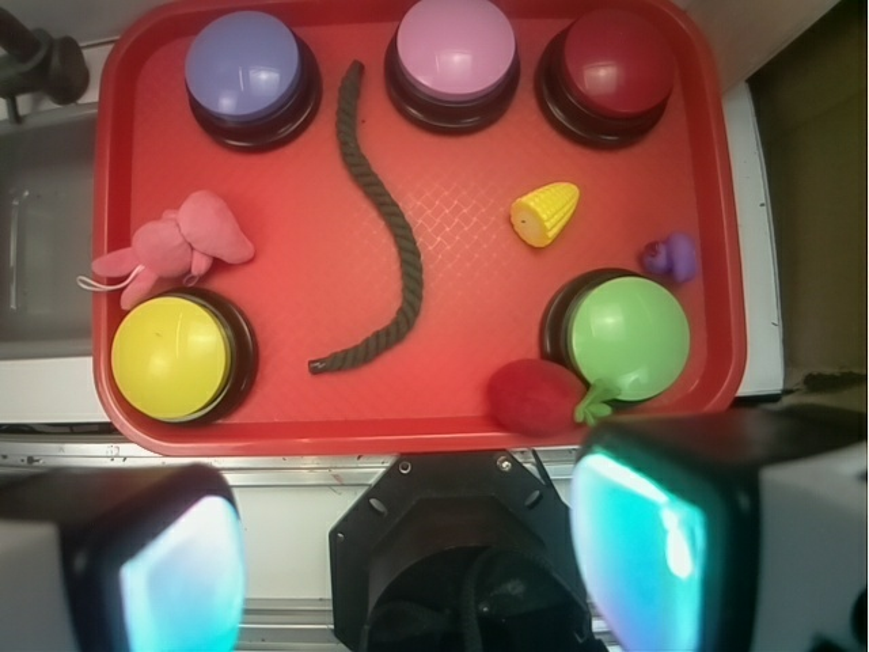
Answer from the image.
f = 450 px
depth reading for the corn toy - 25 centimetres
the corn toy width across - 3 centimetres
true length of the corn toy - 4 centimetres
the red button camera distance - 25 centimetres
